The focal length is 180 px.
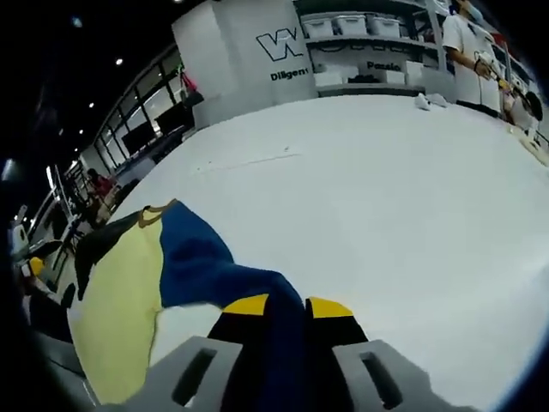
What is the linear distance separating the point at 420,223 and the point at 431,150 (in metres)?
0.194

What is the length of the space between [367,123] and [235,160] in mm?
326

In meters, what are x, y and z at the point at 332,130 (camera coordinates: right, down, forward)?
(0.109, -0.192, 0.369)

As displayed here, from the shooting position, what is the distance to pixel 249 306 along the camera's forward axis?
0.090 m

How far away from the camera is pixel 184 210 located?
0.889 feet

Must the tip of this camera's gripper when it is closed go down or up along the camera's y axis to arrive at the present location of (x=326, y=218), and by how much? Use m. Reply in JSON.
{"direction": "up", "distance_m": 0.051}

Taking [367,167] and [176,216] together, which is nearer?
[367,167]

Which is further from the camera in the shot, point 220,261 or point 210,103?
point 210,103

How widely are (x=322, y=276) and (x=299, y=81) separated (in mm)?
2558

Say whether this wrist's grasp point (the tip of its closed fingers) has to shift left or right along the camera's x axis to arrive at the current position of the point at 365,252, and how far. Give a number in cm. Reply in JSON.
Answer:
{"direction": "right", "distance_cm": 6.2}

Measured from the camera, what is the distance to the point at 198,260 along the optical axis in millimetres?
175

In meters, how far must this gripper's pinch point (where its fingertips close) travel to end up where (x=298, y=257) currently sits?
0.041

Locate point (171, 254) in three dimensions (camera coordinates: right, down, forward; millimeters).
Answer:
(-143, 50, 194)

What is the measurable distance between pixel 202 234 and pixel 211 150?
1.291ft

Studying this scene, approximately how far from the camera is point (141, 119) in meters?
2.869

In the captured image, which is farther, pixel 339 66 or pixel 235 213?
pixel 339 66

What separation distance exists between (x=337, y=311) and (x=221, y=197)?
0.246 metres

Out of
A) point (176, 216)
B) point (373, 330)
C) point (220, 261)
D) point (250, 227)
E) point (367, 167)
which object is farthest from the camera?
point (176, 216)

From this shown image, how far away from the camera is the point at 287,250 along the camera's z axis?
0.575ft

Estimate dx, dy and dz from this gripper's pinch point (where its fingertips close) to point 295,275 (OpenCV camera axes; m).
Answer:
(-0.001, -0.002, 0.026)

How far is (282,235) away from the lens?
0.623 feet

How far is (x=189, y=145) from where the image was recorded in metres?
0.715

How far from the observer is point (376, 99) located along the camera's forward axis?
1.798ft

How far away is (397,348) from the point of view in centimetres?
8.3

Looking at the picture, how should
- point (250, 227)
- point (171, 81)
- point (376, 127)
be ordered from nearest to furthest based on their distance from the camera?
point (250, 227) < point (376, 127) < point (171, 81)

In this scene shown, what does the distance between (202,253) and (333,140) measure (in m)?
0.303

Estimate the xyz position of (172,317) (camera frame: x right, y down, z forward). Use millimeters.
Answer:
(-120, 111, 146)
